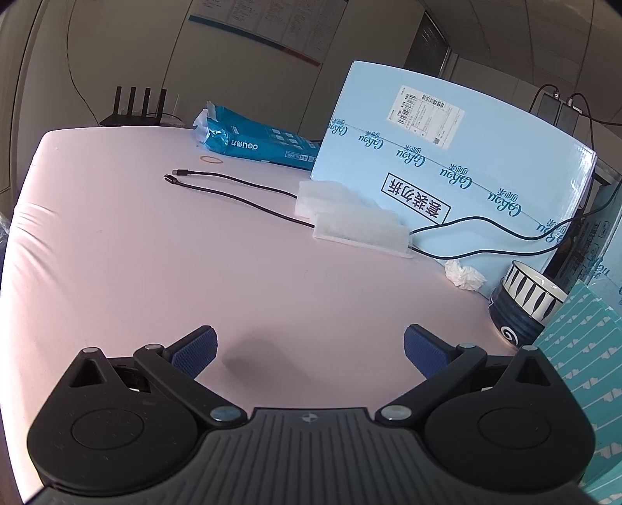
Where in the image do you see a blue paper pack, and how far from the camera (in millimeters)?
(257,142), 547 millimeters

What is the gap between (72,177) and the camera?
0.251 meters

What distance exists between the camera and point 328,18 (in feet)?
5.122

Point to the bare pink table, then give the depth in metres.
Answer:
(156,272), 0.183 metres

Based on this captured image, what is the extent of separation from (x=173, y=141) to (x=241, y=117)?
0.161 m

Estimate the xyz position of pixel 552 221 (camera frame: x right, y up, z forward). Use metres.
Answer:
(0.307, 0.051, 0.271)

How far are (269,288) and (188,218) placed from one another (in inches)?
4.70

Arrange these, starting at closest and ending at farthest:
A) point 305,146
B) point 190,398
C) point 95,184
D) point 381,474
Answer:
point 381,474 < point 190,398 < point 95,184 < point 305,146

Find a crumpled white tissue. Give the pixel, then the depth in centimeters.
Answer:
(465,275), 33.7 centimeters

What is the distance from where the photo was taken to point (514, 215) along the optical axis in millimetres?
310

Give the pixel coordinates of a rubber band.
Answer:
(211, 159)

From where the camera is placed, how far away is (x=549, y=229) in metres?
0.275

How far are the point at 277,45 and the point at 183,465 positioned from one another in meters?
2.049

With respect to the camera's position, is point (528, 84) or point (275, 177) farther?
point (528, 84)

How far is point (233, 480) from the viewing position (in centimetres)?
4.0

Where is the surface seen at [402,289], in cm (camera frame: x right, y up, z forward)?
(9.4, -2.9, 28.5)

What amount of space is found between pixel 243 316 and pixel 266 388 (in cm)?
5.5

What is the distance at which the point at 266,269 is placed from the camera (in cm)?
23.5

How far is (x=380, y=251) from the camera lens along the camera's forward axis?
34.9cm

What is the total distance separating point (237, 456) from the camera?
0.046 m

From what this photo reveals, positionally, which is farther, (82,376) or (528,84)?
(528,84)

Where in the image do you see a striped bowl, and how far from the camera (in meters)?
(523, 307), 0.235 meters
